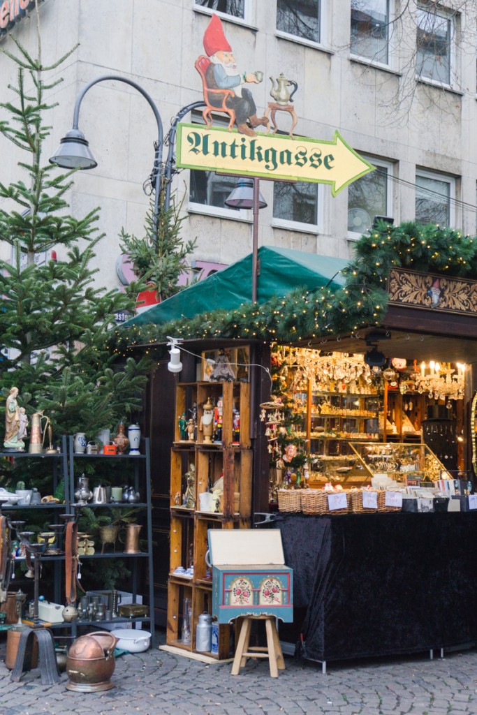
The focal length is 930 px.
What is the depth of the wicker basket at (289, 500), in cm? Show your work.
Opposite edges: (277, 500), (301, 500)
True size ≈ 20.9 cm
Apparent size = 301 − 277 = 24 px
Distance from the camera = focal length × true size ÷ apparent size = 930 × 20.9 ÷ 24 = 809.9 cm
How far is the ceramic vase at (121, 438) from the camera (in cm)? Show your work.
Opposite edges: (118, 425), (125, 453)
True size ≈ 27.4 cm
Apparent size = √((125 − 118)² + (453 − 425)²) = 29 px
Distance from the camera = focal length × true size ÷ apparent size = 930 × 27.4 ÷ 29 = 878.7 cm
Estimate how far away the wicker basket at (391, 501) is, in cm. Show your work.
Opposite edges: (378, 501), (402, 501)
True size ≈ 21.8 cm
Apparent size = 402 − 378 = 24 px
Distance from the camera = focal length × true size ÷ apparent size = 930 × 21.8 ÷ 24 = 844.8 cm
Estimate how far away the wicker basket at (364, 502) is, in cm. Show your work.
Opposite edges: (350, 501), (378, 501)
True size ≈ 24.6 cm
Apparent size = 378 − 350 = 28 px
Distance from the camera = focal length × true size ÷ apparent size = 930 × 24.6 ÷ 28 = 817.1 cm
